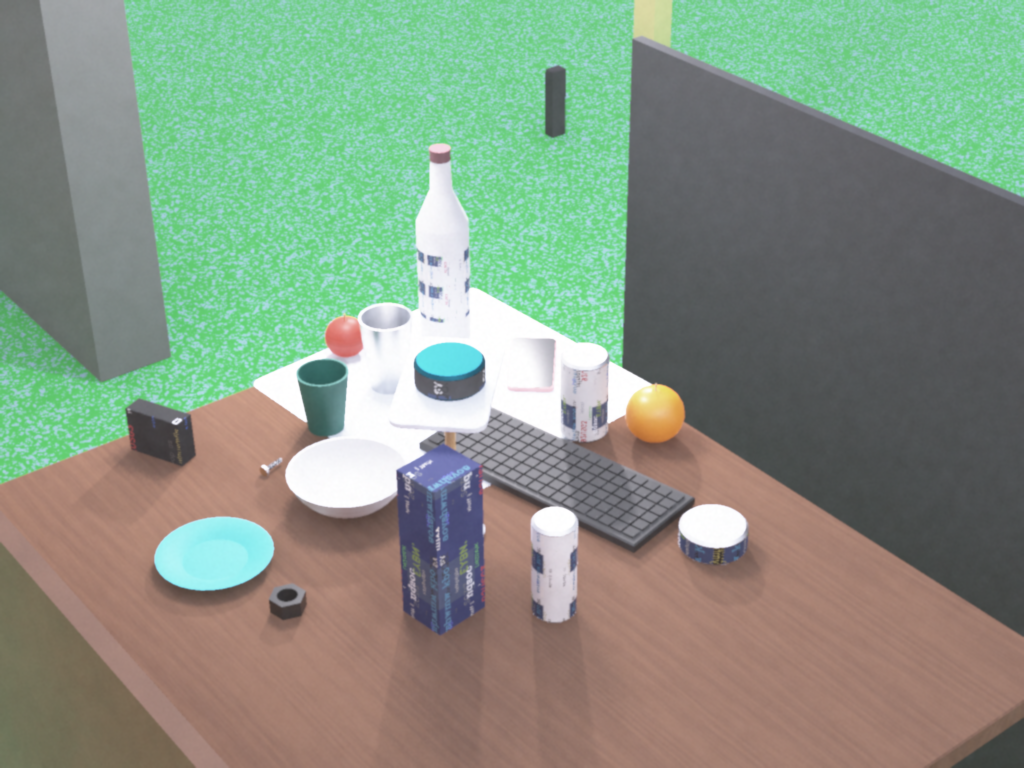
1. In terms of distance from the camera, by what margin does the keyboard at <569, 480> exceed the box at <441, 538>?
0.30 metres
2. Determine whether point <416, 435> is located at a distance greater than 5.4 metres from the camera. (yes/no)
No
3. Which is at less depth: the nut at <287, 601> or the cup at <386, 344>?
The nut
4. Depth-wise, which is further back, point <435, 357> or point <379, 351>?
Point <379, 351>
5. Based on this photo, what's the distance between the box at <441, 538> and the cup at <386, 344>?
0.51 metres
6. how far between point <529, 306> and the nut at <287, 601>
2.38 metres
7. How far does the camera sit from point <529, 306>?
4.35 metres
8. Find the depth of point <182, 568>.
2.08 metres
